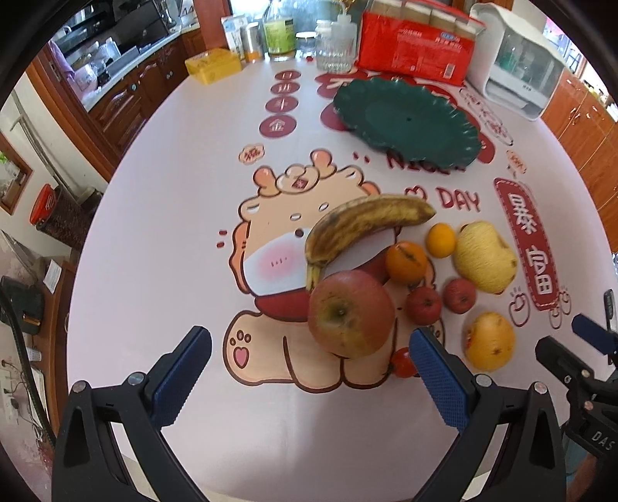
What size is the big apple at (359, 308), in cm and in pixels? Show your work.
Real size ≈ 6.1 cm
Opposite edges: (313, 337), (386, 292)
Size in pixels = √((386 − 313)² + (337 − 292)²) = 86 px
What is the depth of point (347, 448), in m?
0.161
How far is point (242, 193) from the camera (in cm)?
26.2
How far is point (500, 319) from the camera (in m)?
0.151
